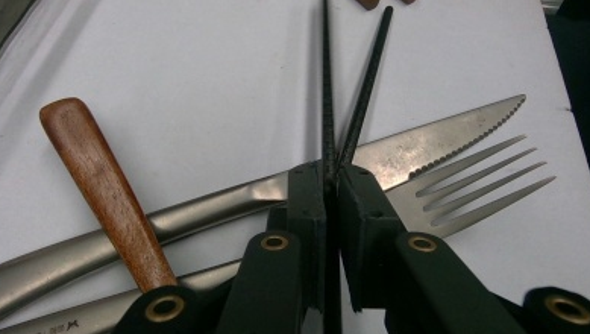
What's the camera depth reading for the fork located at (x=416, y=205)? 5 inches.
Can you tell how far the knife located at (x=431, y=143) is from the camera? 5 inches.
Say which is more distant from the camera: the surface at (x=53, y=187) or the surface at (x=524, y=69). The surface at (x=524, y=69).
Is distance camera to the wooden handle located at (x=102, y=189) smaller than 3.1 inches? No.
